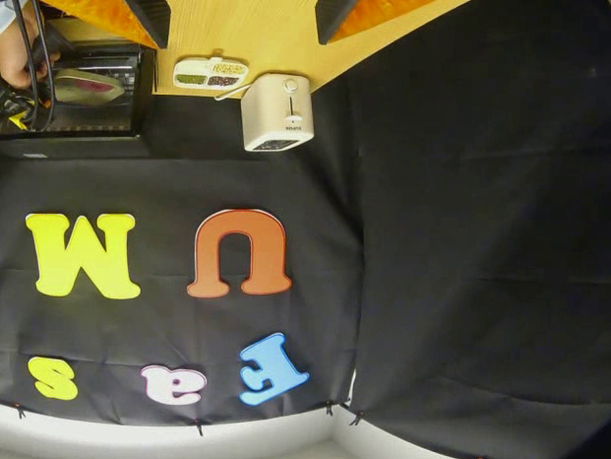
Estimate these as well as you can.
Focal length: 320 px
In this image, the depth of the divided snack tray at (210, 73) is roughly 51.5cm.
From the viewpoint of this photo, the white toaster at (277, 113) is 57.3cm away.
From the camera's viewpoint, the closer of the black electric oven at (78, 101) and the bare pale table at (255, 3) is the bare pale table.
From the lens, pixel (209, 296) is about 87.9cm away.
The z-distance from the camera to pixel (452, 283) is 78.1cm.
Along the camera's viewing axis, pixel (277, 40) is 42.9cm out.
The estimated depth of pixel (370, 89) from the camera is 85.6cm.
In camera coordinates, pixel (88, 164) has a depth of 67.1cm.
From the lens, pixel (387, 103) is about 82.5cm away.
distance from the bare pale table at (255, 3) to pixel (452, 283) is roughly 82.8cm
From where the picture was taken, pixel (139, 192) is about 74.8cm away.
